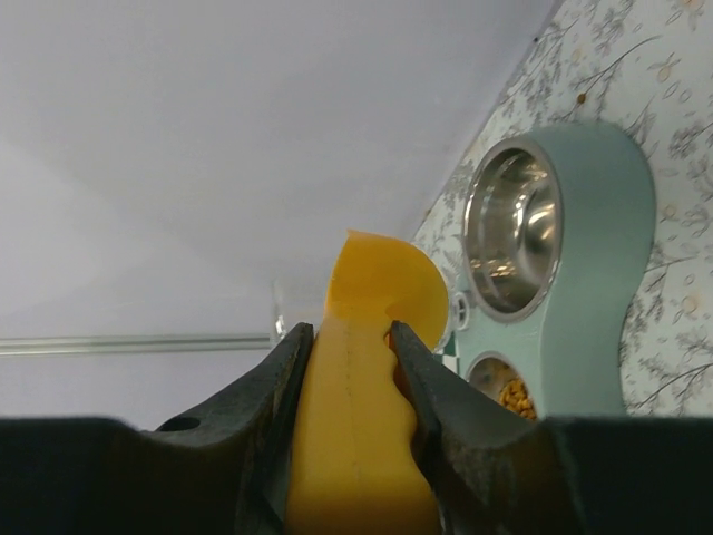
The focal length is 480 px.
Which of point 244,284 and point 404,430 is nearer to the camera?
point 404,430

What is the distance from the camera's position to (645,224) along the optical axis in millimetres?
287

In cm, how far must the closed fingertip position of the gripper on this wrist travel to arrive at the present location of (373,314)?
0.9

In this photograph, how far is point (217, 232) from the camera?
0.672 meters

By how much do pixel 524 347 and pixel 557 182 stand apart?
11.3 centimetres

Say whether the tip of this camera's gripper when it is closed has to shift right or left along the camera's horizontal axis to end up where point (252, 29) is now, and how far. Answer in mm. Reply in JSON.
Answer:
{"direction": "left", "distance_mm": 85}

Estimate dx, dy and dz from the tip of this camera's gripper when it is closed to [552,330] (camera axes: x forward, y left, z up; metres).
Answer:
(0.160, -0.127, -0.021)

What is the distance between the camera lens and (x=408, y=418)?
0.085 m

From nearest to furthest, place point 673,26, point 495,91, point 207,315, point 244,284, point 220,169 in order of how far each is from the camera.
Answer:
1. point 673,26
2. point 495,91
3. point 220,169
4. point 244,284
5. point 207,315

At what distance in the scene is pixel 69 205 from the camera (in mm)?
584

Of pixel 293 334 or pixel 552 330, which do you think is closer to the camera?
pixel 293 334

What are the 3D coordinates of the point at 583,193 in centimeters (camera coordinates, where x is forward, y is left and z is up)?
(29.0, -13.6, 4.4)

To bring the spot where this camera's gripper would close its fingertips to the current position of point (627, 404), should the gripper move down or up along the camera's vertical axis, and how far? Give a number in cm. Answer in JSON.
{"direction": "down", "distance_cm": 6.7}

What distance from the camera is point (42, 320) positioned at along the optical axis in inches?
34.26

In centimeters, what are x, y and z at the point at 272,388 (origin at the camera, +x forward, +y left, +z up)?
(9.1, 1.6, -2.3)

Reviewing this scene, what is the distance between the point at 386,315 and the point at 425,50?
1.189 ft

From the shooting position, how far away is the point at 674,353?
27.3 centimetres

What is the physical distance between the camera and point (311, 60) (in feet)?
1.427

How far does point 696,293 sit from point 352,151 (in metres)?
0.376

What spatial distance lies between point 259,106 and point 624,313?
368 mm

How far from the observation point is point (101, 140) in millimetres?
495

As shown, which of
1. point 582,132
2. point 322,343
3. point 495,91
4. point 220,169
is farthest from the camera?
point 220,169

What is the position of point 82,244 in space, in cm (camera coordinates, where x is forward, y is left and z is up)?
(66.4, 38.0, 3.2)

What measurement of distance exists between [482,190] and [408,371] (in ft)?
1.030

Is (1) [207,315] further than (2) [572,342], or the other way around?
(1) [207,315]

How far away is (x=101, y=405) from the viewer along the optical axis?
37.21 inches

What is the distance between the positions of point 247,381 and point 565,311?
0.260 metres
